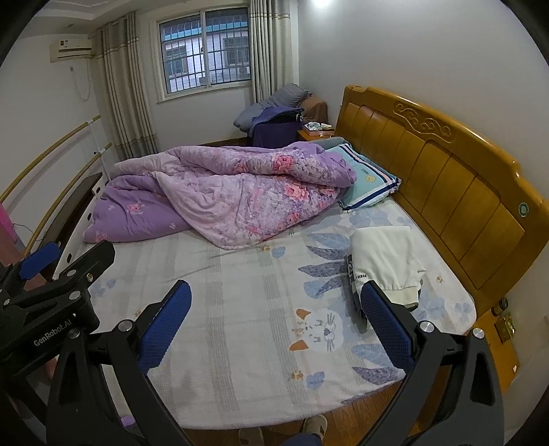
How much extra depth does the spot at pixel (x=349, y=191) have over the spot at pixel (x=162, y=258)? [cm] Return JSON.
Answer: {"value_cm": 23.9}
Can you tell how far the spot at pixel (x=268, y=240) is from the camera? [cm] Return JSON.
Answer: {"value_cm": 98.3}
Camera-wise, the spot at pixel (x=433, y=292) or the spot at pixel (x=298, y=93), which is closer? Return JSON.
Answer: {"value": "spot at pixel (x=433, y=292)"}
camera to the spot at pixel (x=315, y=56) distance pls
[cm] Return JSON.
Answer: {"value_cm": 194.6}
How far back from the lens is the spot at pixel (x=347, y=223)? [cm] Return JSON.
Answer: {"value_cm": 104.1}
